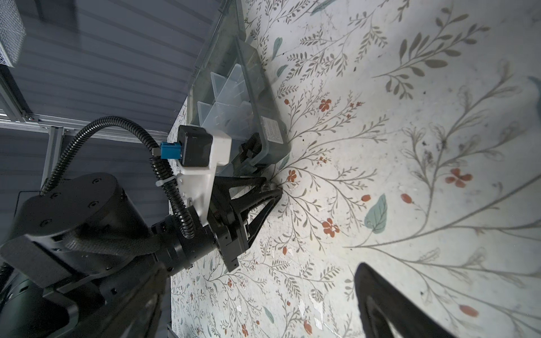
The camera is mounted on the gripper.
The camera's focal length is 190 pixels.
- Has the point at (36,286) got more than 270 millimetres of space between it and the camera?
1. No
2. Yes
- 1. No
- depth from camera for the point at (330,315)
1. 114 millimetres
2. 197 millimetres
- 2. 197 millimetres
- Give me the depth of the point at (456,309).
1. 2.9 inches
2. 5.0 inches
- 2. 5.0 inches
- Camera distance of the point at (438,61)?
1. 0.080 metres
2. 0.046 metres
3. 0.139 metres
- 3. 0.139 metres
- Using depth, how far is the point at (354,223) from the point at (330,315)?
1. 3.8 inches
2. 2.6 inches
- 1. 3.8 inches
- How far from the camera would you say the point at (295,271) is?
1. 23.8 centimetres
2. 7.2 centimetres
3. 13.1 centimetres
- 1. 23.8 centimetres
